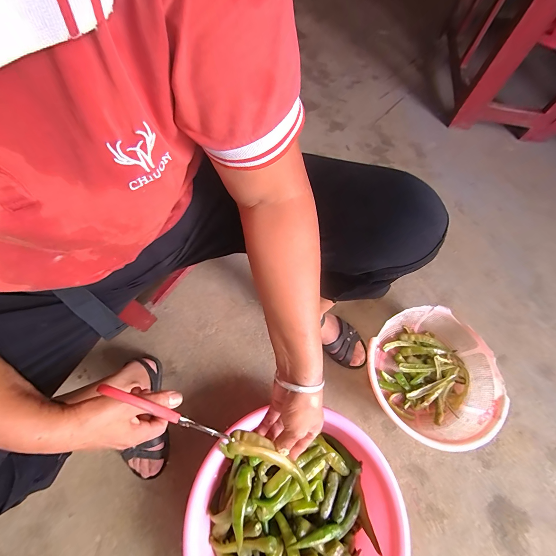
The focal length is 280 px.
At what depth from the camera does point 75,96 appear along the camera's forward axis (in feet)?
0.509

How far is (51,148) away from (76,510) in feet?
2.316

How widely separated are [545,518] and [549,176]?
0.933 meters

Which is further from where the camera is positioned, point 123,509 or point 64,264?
point 123,509

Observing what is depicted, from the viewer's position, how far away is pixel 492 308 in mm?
776

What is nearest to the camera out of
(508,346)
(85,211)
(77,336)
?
(85,211)

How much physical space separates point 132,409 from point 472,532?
2.322 ft

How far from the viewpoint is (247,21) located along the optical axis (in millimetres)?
161

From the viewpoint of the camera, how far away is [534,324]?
0.753 metres

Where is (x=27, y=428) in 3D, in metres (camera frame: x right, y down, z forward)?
(-0.236, 0.141, 0.265)

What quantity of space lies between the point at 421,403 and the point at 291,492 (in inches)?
13.60

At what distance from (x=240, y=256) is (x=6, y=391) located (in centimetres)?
57.3

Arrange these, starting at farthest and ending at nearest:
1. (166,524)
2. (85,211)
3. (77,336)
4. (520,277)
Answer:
(520,277) > (166,524) > (77,336) > (85,211)

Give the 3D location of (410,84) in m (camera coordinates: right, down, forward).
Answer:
(0.529, -0.775, 1.127)

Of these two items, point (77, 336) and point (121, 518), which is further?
point (121, 518)

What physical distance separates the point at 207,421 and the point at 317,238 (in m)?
0.516

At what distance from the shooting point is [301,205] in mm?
301

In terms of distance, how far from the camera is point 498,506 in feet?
1.919

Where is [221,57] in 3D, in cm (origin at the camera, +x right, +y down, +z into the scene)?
(-3.4, -13.3, 16.9)

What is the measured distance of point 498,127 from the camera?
3.400 ft

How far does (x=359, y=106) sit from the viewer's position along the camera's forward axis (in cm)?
106.3

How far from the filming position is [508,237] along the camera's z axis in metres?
0.909
